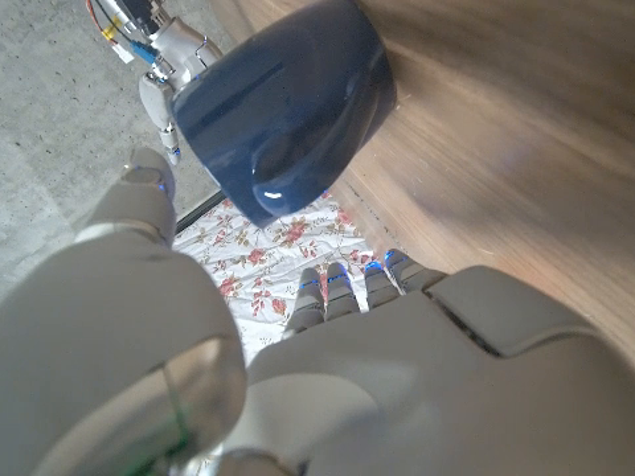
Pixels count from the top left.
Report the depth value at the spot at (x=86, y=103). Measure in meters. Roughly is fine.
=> The depth is 0.81 m.
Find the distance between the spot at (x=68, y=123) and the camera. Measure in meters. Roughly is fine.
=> Estimated at 0.81 m.
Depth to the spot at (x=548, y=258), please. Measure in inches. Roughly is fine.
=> Depth: 5 in.
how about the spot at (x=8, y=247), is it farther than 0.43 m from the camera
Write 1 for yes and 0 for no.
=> 1
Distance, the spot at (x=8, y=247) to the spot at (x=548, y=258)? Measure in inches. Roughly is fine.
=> Straight line: 52 in.
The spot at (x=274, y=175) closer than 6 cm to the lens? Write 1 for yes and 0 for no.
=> 0
